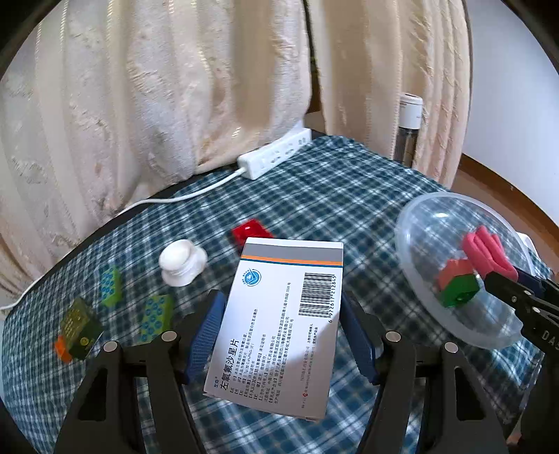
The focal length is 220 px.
Query: Work out how far the point at [373, 262] is from the camera's viewpoint.
Result: about 8.7 in
Query: Camera-to-point at [384, 69] range?
Result: about 13.6 in
Query: Estimate the extra distance from the camera to the point at [274, 183] compared with the point at [357, 258].
Result: about 5.2 in
Query: I'm trying to figure out if the point at [306, 271] or the point at [335, 176] is closer to the camera. Which?
Result: the point at [306, 271]
Query: What is the distance between the camera and the point at [237, 139]?
Result: about 15.1 in
Query: If you stretched a string from the point at [237, 139] straight to the point at [306, 271], how long would it be?
Result: about 13.8 in
